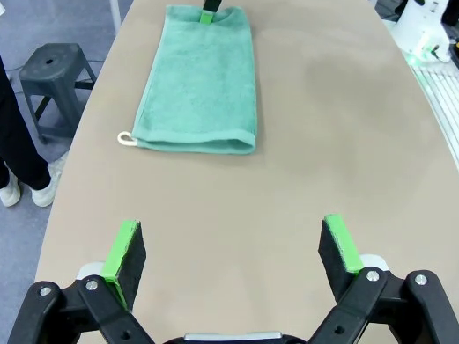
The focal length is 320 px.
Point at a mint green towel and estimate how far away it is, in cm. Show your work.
Position in the image: (202, 80)
Edge pixels: (148, 77), (256, 81)
Size in the image = √((256 − 148)² + (81 − 77)²) = 108 px
Physical size ≈ 17.4 cm
Depth = focal length × physical size ÷ size in the image = 320 × 17.4 ÷ 108 = 51.6 cm
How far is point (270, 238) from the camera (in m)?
0.356
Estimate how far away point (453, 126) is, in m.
0.684
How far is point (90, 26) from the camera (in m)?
2.145
